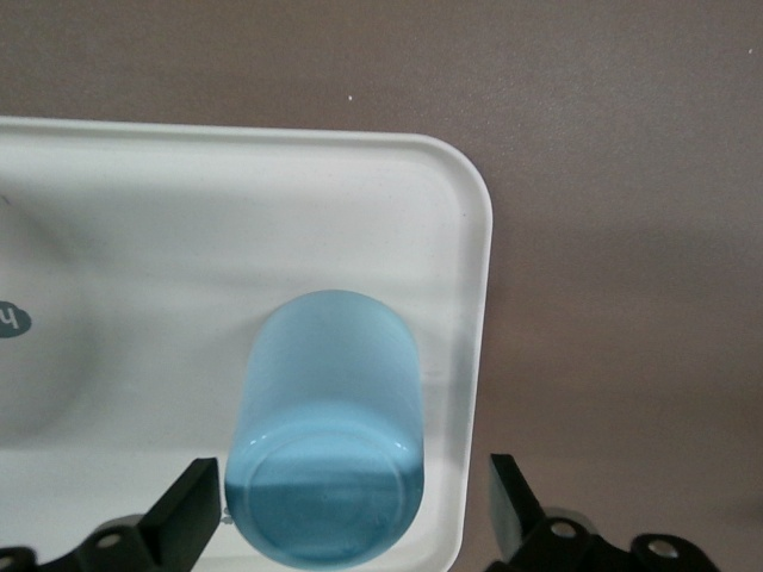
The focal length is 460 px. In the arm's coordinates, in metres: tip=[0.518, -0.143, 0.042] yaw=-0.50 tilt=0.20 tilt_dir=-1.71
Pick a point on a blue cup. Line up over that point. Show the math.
Blue cup: pixel (324, 424)
Where the gripper would land: (356, 465)
Error right in the picture ≈ -0.007 m
Error up in the picture ≈ 0.040 m
Picture right, in the arm's axes = (cos(yaw), sin(yaw)) = (cos(-0.50), sin(-0.50)) = (0.878, -0.479)
Picture up, in the arm's axes = (-sin(yaw), cos(yaw)) = (0.479, 0.878)
Move = error right × picture right + error up × picture up = -0.007 × (0.878, -0.479) + 0.040 × (0.479, 0.878) = (0.013, 0.038) m
Target = tip + move = (0.518, -0.143) + (0.013, 0.038) = (0.531, -0.105) m
Length of the move = √(0.013² + 0.038²) = 0.040 m
Lined up to begin with (within 0.02 m)? 0.040 ≥ 0.02, so no
